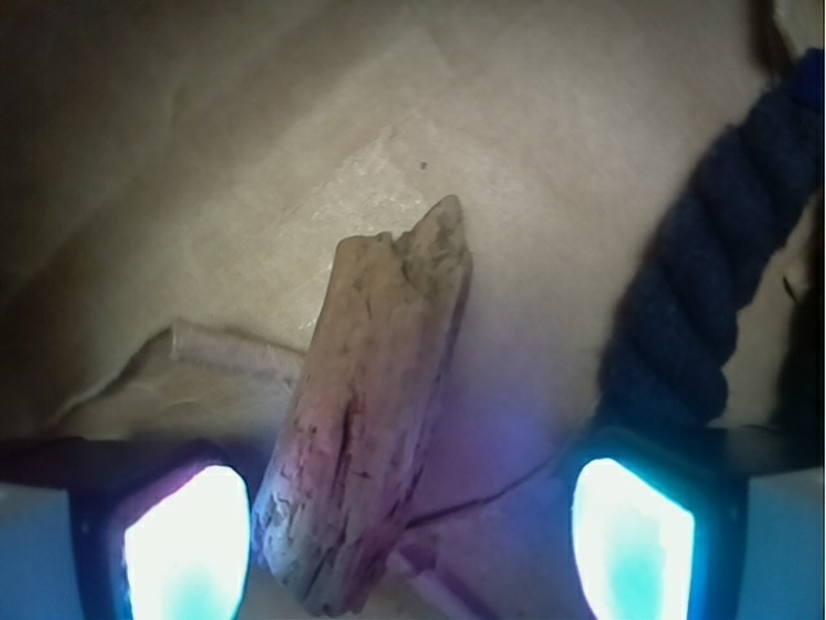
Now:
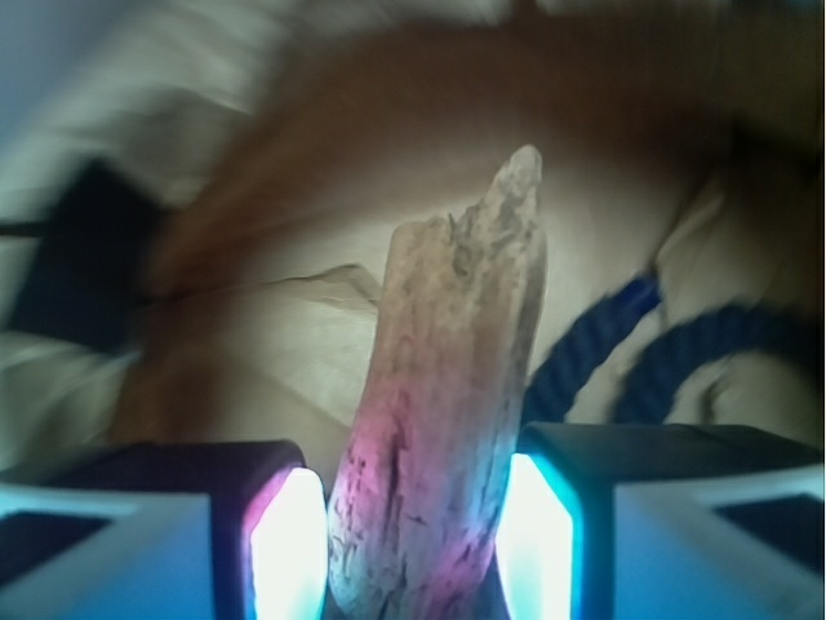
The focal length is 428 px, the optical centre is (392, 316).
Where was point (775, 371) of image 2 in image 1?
out of view
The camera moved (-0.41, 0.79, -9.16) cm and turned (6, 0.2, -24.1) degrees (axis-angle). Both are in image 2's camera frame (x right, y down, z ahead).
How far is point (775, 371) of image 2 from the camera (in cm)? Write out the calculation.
Same point in image 1: out of view, so can't triangulate
Depth by eye ≈ 15.3 cm
